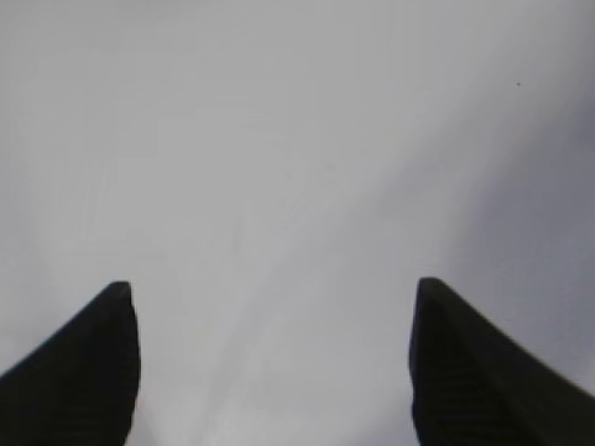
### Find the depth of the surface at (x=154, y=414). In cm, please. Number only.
33.4

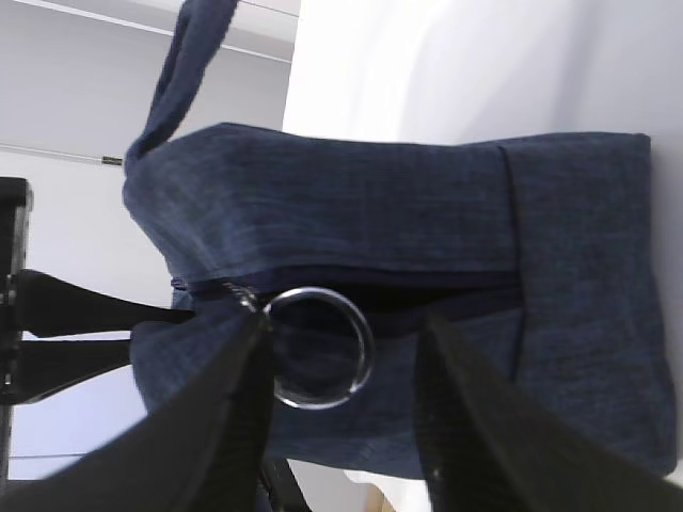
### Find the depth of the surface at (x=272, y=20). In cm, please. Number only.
220.3

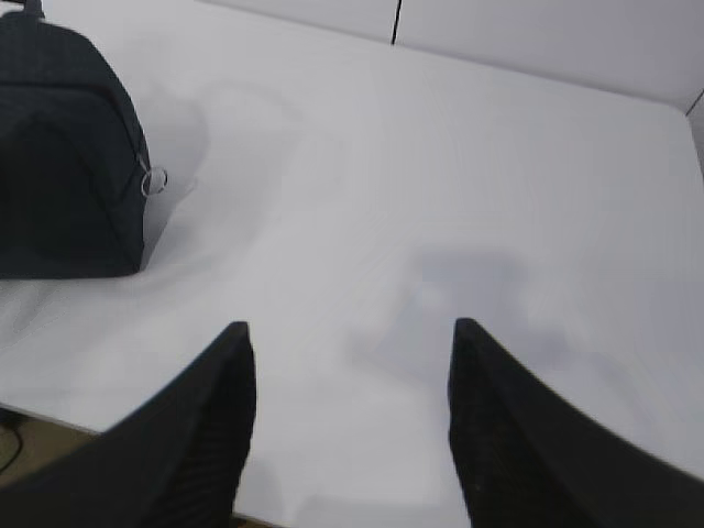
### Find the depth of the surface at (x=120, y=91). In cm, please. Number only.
42.1

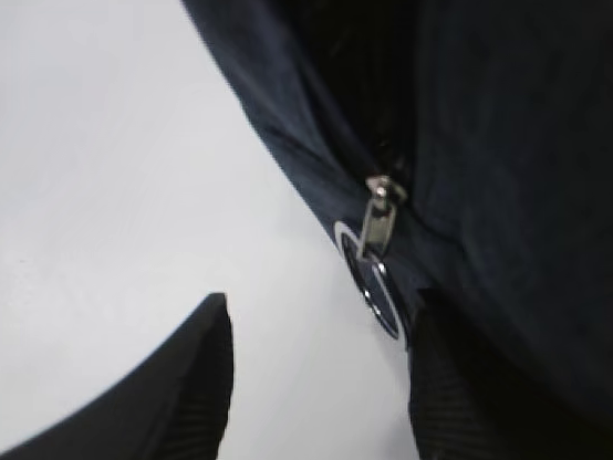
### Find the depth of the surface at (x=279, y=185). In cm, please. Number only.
20.6

